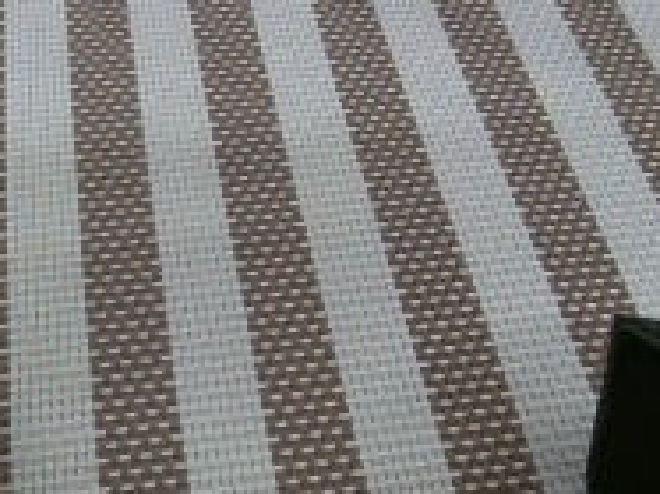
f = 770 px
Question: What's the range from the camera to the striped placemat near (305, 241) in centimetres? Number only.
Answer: 11.8

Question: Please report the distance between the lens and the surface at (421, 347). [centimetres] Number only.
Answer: 11.1

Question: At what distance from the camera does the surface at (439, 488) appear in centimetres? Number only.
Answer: 10.0

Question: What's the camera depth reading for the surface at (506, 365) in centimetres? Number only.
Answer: 11.1

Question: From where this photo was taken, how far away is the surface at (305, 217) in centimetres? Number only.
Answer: 12.1

